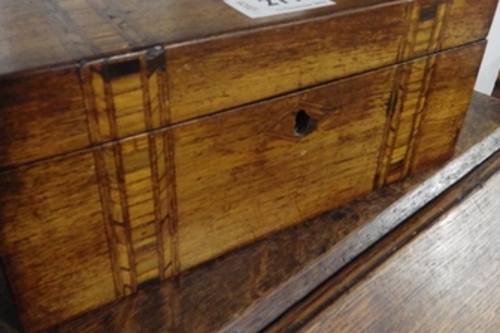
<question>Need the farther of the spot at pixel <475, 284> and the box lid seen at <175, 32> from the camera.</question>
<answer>The spot at pixel <475, 284></answer>
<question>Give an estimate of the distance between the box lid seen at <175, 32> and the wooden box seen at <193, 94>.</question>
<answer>3.1 centimeters</answer>
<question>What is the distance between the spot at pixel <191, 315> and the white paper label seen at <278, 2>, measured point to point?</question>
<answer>16.8 centimeters</answer>
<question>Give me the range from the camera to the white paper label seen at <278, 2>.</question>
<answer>37.3 centimeters</answer>
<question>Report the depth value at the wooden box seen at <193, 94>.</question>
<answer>33.6 centimeters</answer>
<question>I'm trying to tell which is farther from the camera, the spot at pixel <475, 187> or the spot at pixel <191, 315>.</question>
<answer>The spot at pixel <475, 187></answer>
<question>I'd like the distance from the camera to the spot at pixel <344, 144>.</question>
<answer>40.8 centimeters</answer>
